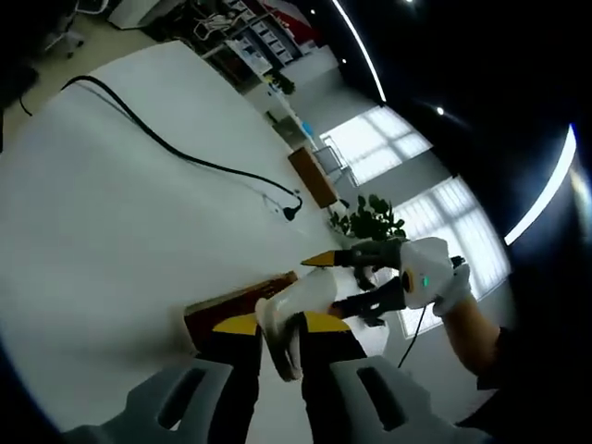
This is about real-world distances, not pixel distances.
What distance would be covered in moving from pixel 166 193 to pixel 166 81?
11.32 inches

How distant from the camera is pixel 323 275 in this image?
24.4cm

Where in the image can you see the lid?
(301, 298)

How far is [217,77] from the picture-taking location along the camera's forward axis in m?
0.55

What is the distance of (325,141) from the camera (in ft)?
12.57

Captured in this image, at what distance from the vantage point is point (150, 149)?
197mm

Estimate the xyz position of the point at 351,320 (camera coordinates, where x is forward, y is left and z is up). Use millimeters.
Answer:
(591, -215, -333)

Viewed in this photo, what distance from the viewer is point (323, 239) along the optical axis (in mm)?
728

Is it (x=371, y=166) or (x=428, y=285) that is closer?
(x=428, y=285)

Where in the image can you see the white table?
[111,222]

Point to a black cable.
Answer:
[185,153]

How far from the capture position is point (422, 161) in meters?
2.55

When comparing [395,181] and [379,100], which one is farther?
[379,100]

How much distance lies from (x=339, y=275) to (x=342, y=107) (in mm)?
4599

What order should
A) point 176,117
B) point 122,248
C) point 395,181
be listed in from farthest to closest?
1. point 395,181
2. point 176,117
3. point 122,248

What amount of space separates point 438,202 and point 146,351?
125.39 inches

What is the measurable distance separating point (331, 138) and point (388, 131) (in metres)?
1.20

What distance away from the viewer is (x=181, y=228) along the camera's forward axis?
20.4 cm

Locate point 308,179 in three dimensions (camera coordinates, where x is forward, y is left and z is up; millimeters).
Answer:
(867, -90, 197)

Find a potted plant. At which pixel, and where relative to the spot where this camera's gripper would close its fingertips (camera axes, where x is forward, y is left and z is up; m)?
(370, 217), offset (0.828, -0.426, 0.080)

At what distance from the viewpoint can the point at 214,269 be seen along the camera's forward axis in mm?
221
